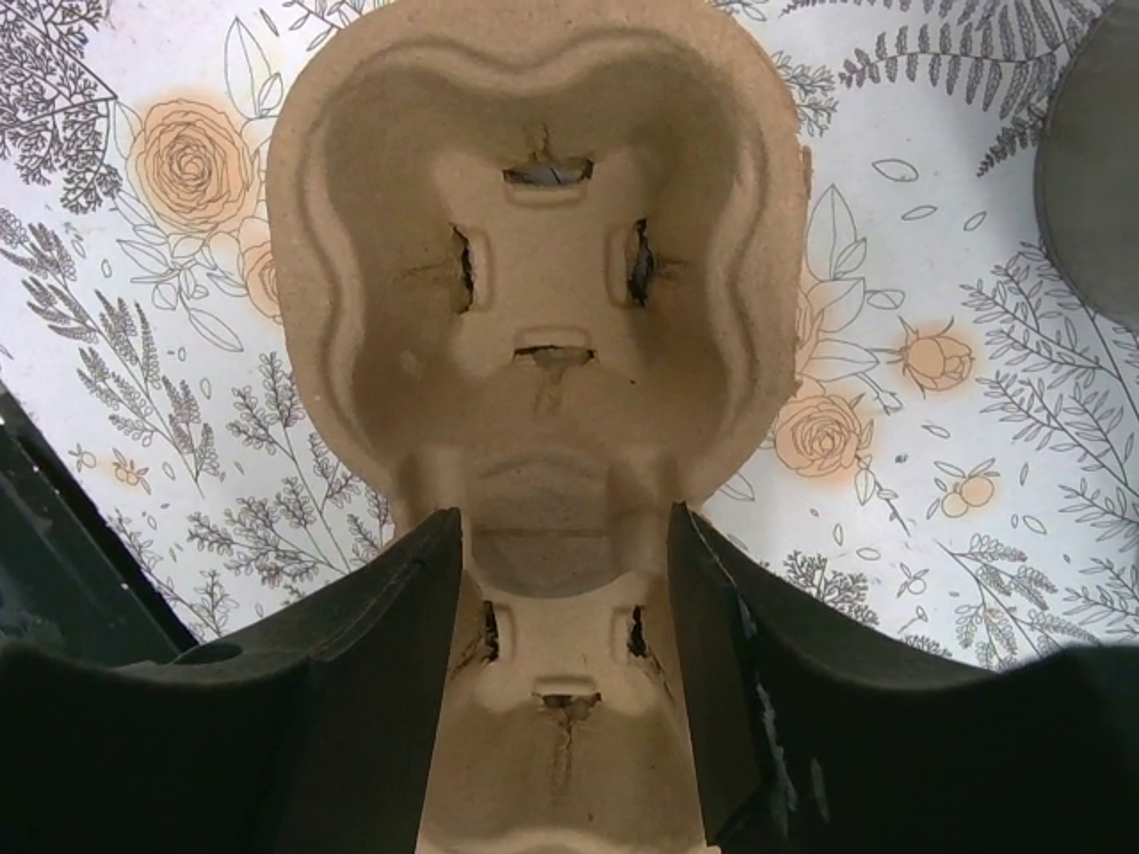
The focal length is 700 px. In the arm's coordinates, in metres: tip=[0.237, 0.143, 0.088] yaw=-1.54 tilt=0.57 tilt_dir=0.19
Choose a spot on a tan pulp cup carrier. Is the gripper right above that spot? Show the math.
Tan pulp cup carrier: at (540, 200)
Spot straight below the gripper: (566, 514)
Error right in the image ≈ -0.011 m
Error up in the image ≈ 0.066 m
Image right, in the arm's axes = (cos(yaw), sin(yaw)) = (cos(-1.54), sin(-1.54)) = (0.031, -1.000)
Image up, in the arm's axes = (-sin(yaw), cos(yaw)) = (1.000, 0.031)
Move = error right × image right + error up × image up = -0.011 × (0.031, -1.000) + 0.066 × (1.000, 0.031) = (0.066, 0.013) m
New position = tip + move = (0.237, 0.143) + (0.066, 0.013) = (0.303, 0.156) m
Length of the move = √(0.066² + 0.013²) = 0.067 m
Lined up (within 0.02 m)? 0.067 ≥ 0.02, so no
